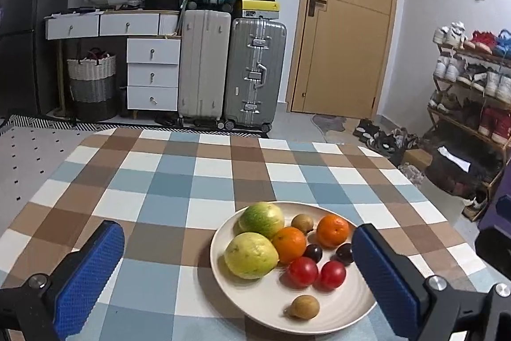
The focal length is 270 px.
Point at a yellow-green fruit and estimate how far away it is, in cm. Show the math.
Location: (250, 255)
Edges: (230, 270), (270, 241)
Span in the image = √((270 − 230)² + (270 − 241)²) = 49 px
True span ≈ 4.8 cm
Depth = focal length × true span ÷ span in the image = 270 × 4.8 ÷ 49 = 26.4 cm
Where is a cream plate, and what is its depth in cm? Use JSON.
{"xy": [263, 299], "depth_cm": 23.9}
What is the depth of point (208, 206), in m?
0.38
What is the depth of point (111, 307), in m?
0.20
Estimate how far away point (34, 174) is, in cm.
106.8
